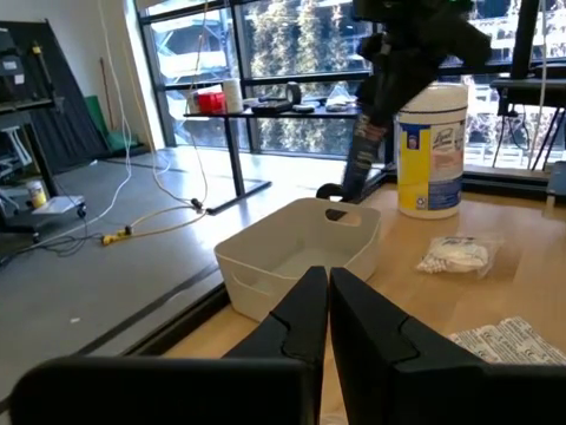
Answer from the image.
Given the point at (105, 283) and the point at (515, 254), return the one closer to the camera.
The point at (515, 254), I think.
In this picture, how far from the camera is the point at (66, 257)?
That's 2.57 m.
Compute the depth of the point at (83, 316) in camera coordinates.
Approximately 1.94 m.
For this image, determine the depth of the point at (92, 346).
It's about 1.72 m away.
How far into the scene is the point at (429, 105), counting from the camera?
It's about 0.58 m away.
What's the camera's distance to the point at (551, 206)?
Around 0.64 m.
